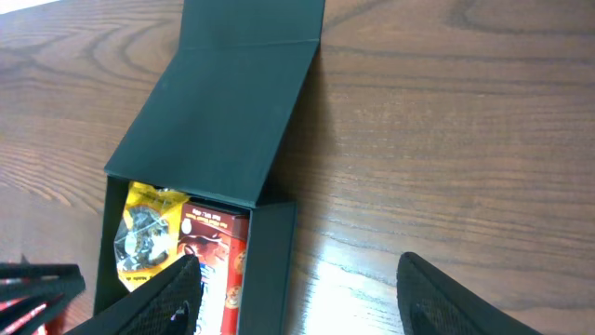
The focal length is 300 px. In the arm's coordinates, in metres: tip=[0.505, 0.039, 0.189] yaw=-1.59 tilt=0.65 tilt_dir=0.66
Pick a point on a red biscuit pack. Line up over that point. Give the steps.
Red biscuit pack: at (214, 229)
Spot straight below the gripper: (390, 217)
Error right in the picture ≈ -0.133 m
Error up in the picture ≈ -0.010 m
Picture right, in the arm's axes = (cos(yaw), sin(yaw)) = (cos(-1.59), sin(-1.59)) = (-0.019, -1.000)
Picture up, in the arm's axes = (-sin(yaw), cos(yaw)) = (1.000, -0.019)
Move = error right · picture right + error up · picture up = -0.133 · (-0.019, -1.000) + (-0.010) · (1.000, -0.019) = (-0.007, 0.133) m
Goal = tip + move = (0.505, 0.039) + (-0.007, 0.133) = (0.498, 0.172) m
Length of the move = √((-0.007)² + 0.133²) = 0.133 m
Lined up to begin with (within 0.02 m)? 0.133 ≥ 0.02, so no
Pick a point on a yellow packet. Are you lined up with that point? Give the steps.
Yellow packet: at (145, 242)
Spot straight below the gripper: (390, 217)
Error right in the picture ≈ -0.216 m
Error up in the picture ≈ -0.027 m
Picture right, in the arm's axes = (cos(yaw), sin(yaw)) = (cos(-1.59), sin(-1.59)) = (-0.019, -1.000)
Picture up, in the arm's axes = (-sin(yaw), cos(yaw)) = (1.000, -0.019)
Move = error right · picture right + error up · picture up = -0.216 · (-0.019, -1.000) + (-0.027) · (1.000, -0.019) = (-0.023, 0.217) m
Goal = tip + move = (0.505, 0.039) + (-0.023, 0.217) = (0.482, 0.256) m
Length of the move = √((-0.023)² + 0.217²) = 0.218 m
Lined up (within 0.02 m)? 0.218 ≥ 0.02, so no
